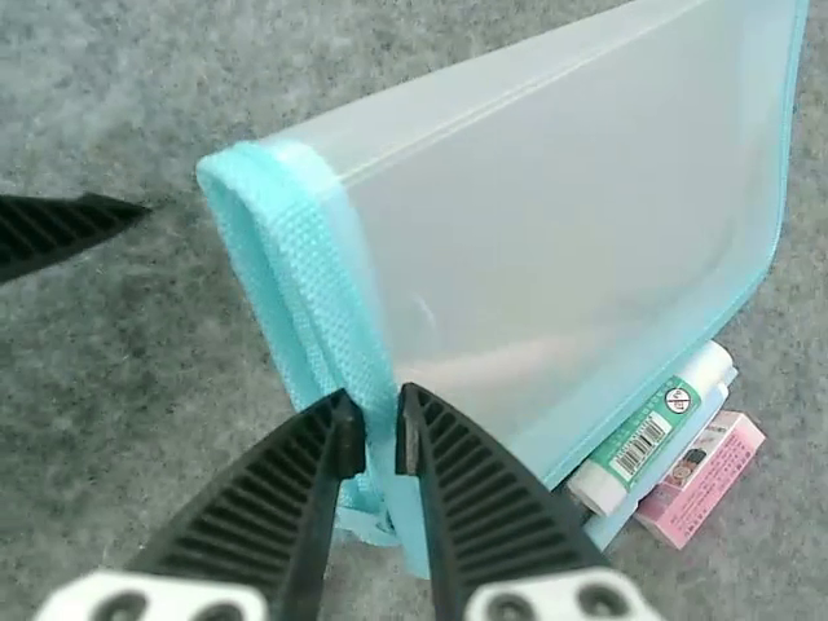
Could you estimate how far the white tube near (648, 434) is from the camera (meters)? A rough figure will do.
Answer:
approx. 0.23 m
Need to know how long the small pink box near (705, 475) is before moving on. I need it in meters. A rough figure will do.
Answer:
approx. 0.06 m
